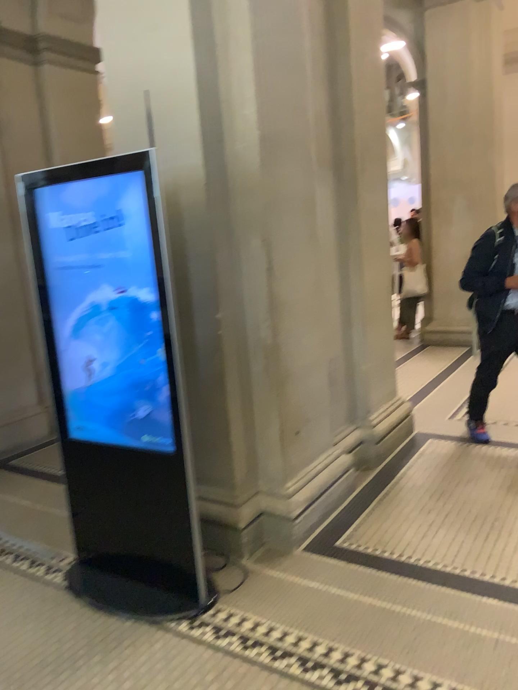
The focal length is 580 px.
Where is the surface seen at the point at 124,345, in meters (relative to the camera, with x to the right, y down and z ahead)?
(-0.55, 0.01, 2.33)

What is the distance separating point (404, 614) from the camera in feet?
7.30

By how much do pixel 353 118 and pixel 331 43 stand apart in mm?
431

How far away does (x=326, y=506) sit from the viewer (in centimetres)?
306

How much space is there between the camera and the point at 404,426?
407 centimetres

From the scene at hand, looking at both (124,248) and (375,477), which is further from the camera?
(375,477)

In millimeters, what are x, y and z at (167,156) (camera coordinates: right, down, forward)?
(-411, -827, 2549)

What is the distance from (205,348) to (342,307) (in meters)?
1.18

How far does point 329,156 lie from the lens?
3.26m

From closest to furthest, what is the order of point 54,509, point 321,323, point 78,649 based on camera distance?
point 78,649 → point 321,323 → point 54,509

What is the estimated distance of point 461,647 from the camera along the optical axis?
2037mm

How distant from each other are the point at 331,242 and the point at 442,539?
5.51 ft

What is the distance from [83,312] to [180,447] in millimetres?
695

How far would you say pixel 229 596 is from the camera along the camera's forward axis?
2430mm

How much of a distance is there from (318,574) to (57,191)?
6.48ft

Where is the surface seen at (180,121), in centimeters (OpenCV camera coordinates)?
(-34, -96, 250)

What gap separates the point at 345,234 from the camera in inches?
138

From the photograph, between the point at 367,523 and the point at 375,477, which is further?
the point at 375,477

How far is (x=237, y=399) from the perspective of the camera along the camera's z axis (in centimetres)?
275

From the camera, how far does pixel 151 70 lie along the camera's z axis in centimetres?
254

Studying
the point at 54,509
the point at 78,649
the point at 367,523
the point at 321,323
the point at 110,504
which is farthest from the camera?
the point at 54,509

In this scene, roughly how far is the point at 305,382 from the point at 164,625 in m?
1.30

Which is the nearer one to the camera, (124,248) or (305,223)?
(124,248)
